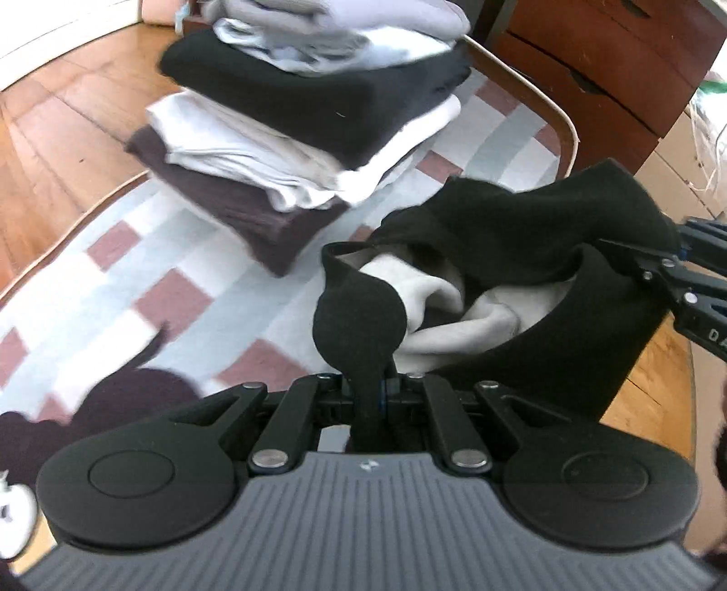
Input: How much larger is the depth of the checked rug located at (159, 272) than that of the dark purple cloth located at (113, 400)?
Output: ~3.4 inches.
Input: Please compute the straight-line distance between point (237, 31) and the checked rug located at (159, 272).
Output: ~10.4 inches.
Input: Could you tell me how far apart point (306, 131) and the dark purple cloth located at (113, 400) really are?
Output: ~11.5 inches.
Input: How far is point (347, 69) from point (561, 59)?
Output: ~17.7 inches.
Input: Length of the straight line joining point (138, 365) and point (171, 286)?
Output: ~3.7 inches.
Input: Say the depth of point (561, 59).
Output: ~15.7 inches.
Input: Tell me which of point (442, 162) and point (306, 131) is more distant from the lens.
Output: Point (442, 162).
